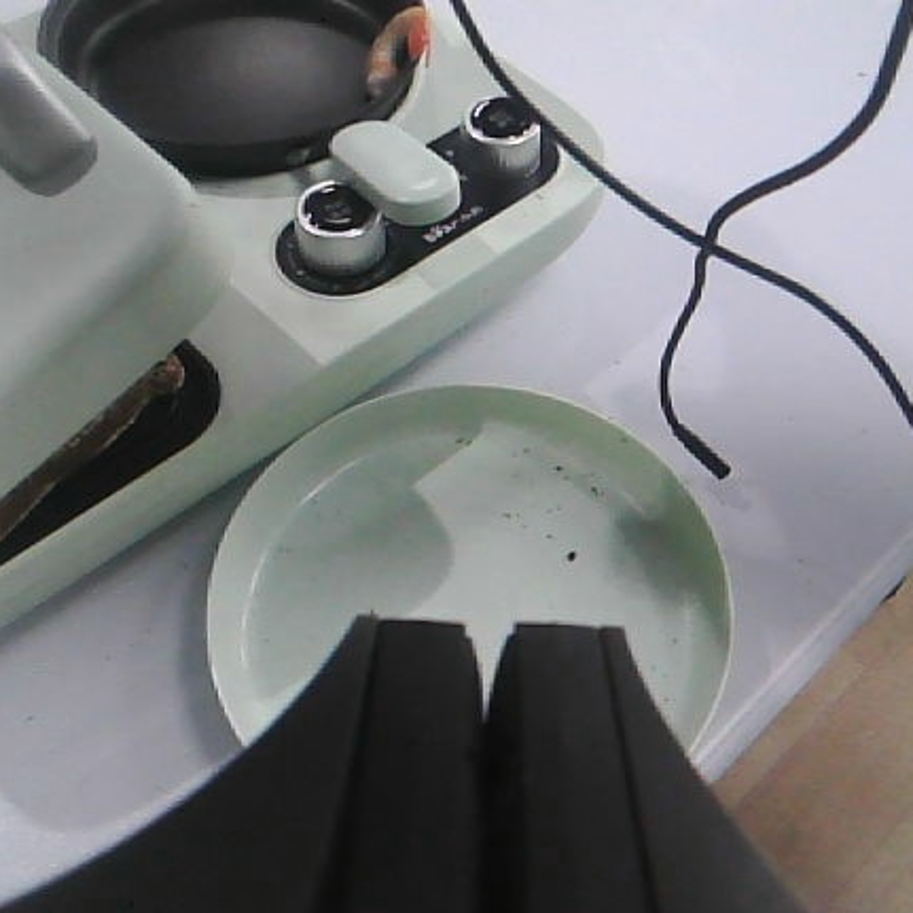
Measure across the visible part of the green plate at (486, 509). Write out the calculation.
True span ≈ 18.2 cm
Edges: (217, 561), (723, 568)
Span in the image = √((723 - 217)² + (568 - 561)²) = 506 px
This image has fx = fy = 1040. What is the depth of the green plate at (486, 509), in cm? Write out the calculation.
Depth = focal length × true span / span in the image = 1040 × 18.2 / 506 = 37.4 cm
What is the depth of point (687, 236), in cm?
49.9
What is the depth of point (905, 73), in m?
0.578
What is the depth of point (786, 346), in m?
0.465
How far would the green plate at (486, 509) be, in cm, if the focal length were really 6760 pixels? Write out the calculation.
Depth = focal length × true span / span in the image = 6760 × 18.2 / 506 = 243.1 cm
